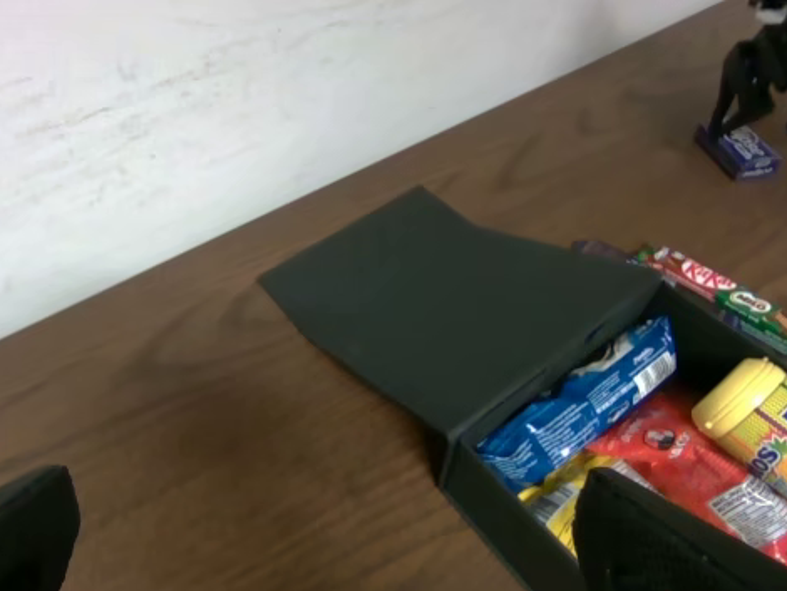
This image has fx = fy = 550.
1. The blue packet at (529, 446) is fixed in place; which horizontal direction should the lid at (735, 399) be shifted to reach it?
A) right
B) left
B
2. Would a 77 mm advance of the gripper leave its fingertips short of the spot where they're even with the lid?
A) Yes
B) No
A
